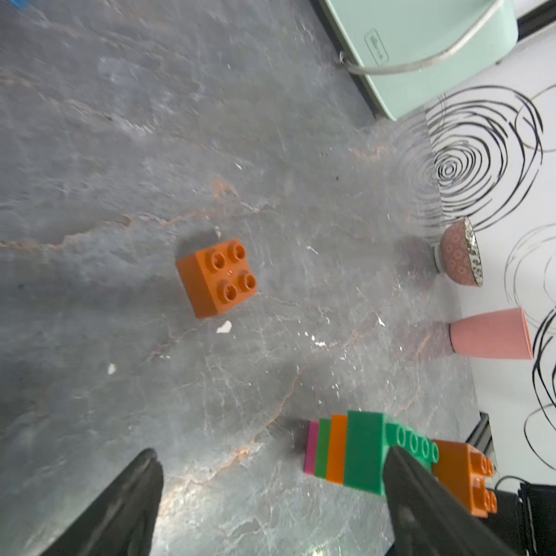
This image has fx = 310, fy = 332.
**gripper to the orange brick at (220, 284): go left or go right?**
left

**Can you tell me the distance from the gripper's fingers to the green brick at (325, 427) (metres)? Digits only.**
0.099

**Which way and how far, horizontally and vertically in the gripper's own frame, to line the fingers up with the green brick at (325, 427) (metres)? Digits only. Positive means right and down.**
[0.033, 0.067]

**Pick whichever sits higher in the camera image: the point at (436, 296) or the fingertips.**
the point at (436, 296)

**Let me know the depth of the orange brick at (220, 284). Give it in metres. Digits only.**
0.158

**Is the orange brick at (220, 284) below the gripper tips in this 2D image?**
no

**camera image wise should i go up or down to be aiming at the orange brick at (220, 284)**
up

